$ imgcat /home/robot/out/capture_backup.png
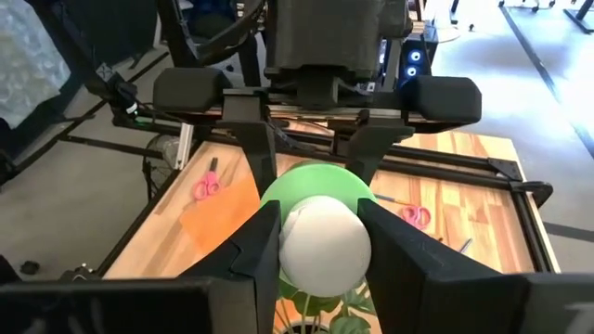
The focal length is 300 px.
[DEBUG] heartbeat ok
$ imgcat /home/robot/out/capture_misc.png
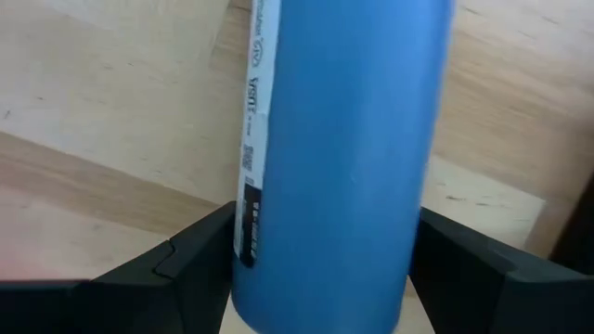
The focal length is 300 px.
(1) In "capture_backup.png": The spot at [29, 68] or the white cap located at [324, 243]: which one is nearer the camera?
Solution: the white cap located at [324, 243]
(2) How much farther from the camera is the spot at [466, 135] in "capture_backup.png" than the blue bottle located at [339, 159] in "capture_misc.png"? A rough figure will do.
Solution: 704mm
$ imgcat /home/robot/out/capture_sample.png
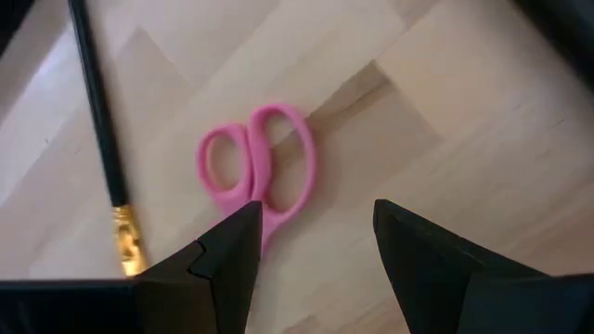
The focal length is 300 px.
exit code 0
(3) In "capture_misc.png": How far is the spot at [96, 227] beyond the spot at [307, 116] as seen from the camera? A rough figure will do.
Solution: 47mm
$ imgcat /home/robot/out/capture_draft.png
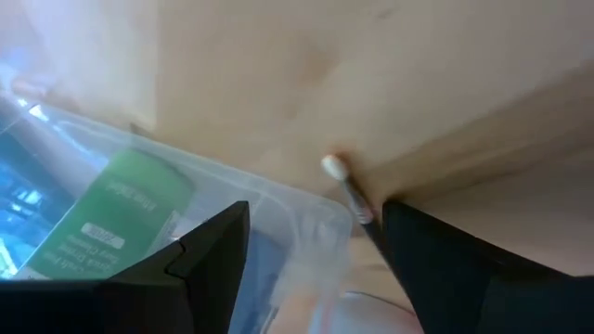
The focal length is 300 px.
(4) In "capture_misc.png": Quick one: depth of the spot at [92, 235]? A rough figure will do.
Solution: 115mm
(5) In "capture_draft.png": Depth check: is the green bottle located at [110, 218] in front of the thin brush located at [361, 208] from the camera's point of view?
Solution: no
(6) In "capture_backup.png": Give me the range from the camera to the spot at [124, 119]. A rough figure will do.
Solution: 824mm
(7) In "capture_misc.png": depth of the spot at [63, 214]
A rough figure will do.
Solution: 113mm
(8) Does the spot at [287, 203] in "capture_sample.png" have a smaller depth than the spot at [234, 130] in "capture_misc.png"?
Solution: no
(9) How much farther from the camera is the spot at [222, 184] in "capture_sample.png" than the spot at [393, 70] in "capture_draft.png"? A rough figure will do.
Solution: 94mm
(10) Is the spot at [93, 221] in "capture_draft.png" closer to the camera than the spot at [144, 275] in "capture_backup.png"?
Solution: yes
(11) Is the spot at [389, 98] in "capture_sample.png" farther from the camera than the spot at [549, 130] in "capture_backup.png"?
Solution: no
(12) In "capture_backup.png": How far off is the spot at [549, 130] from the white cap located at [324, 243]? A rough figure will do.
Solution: 2786mm
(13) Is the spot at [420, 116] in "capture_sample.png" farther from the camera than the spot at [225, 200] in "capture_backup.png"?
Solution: no
